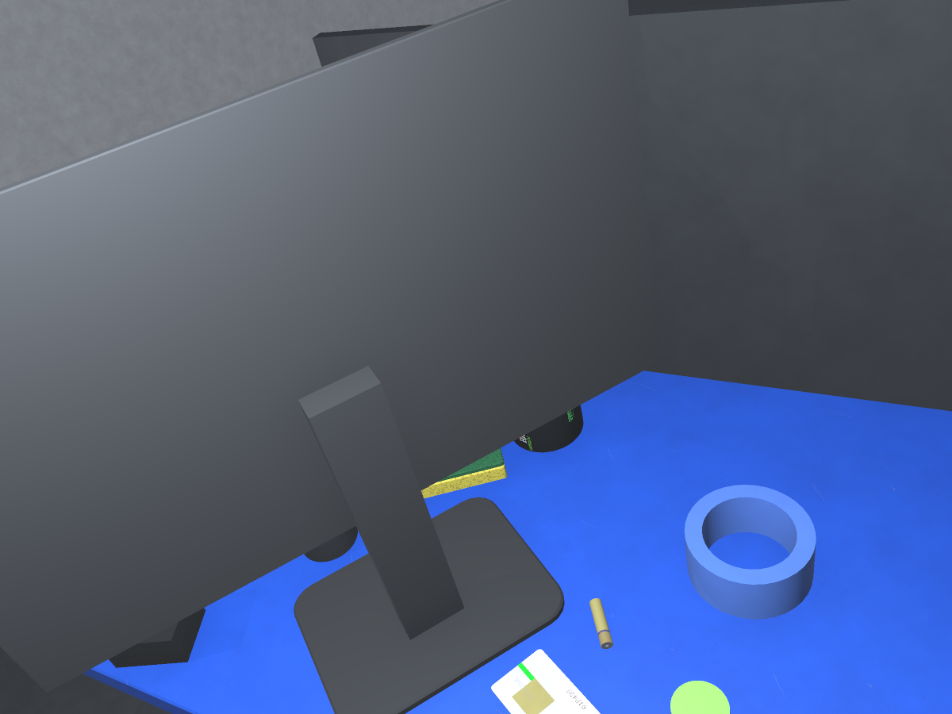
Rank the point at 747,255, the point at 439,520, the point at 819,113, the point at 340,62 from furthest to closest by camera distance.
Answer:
the point at 747,255, the point at 819,113, the point at 439,520, the point at 340,62

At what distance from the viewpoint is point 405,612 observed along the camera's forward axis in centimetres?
70.0

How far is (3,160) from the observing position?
340.2 centimetres

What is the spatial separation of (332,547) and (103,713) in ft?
4.274

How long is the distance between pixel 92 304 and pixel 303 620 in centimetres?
40.0

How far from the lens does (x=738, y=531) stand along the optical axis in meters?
0.747

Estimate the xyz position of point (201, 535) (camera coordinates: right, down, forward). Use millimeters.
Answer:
(-200, 129, 594)

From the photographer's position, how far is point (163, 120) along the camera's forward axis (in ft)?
12.600

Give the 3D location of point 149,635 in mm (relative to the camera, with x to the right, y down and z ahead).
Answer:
(-246, 210, 617)

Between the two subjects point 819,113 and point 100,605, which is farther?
point 819,113

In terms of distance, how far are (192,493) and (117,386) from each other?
10.3 centimetres

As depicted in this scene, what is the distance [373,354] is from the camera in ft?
1.931

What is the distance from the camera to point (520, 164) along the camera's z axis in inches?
22.42

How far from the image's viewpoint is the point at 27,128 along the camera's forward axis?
3.432 meters

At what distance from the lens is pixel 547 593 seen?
72.9 cm

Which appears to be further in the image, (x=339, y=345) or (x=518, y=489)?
(x=518, y=489)

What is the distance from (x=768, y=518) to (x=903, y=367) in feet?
1.538

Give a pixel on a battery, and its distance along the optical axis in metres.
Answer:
[600,623], 0.693 metres
